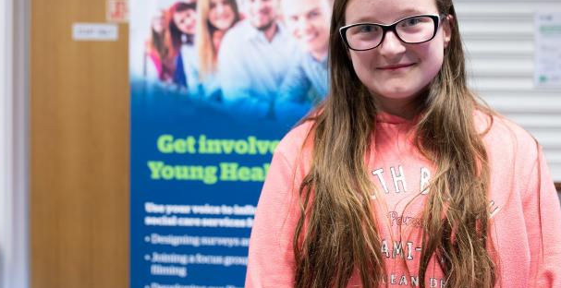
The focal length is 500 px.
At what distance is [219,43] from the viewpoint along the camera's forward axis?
2.59 meters

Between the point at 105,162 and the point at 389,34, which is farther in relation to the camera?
the point at 105,162

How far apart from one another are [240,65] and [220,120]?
1.02 ft

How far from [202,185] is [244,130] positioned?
0.36 metres

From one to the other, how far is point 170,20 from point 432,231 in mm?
1921

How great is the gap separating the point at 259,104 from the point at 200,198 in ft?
1.93

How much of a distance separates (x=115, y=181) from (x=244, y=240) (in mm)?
1017

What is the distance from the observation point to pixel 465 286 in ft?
3.59

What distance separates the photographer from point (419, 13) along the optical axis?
110 cm

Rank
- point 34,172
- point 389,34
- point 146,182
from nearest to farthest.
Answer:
point 389,34, point 146,182, point 34,172

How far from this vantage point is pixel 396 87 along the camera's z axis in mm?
1115

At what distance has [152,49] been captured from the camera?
2.58 metres

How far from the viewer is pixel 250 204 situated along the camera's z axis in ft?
8.68

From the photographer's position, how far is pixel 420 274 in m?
1.10

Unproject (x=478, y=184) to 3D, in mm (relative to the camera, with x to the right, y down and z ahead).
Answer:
(442, 90, 1134)

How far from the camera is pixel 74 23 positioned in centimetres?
304

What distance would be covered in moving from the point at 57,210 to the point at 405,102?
2.62m

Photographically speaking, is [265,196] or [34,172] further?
[34,172]

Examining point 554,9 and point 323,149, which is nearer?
point 323,149

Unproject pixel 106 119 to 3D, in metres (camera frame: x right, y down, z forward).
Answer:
(-1.09, -0.15, 3.08)

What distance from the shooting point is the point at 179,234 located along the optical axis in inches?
104

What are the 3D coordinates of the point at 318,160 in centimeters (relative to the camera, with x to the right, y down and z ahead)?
(9, 4, 117)

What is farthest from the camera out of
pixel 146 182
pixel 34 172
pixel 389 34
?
pixel 34 172
